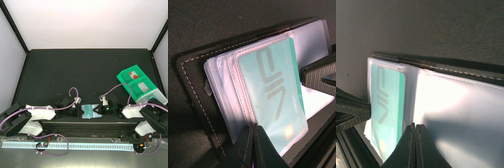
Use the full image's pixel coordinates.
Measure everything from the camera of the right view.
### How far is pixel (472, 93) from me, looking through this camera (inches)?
~2.9 in

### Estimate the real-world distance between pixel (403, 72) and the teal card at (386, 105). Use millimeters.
~35 mm

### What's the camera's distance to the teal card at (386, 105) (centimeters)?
~11.6 cm

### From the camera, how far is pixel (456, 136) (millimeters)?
~82 mm

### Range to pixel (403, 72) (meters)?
~0.099 m

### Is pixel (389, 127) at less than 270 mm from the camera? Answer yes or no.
yes

